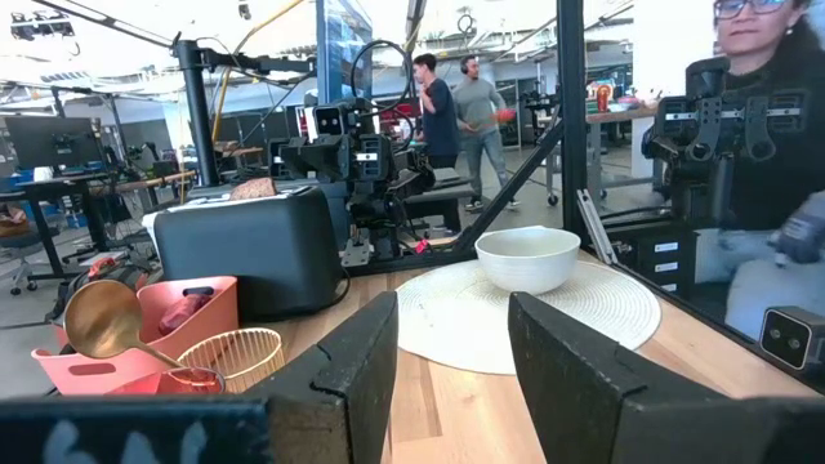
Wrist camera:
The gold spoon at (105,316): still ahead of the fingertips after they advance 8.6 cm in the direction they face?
Yes.
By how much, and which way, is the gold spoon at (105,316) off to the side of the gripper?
21.8 cm left.
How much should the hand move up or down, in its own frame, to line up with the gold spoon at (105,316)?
8.9 cm down.
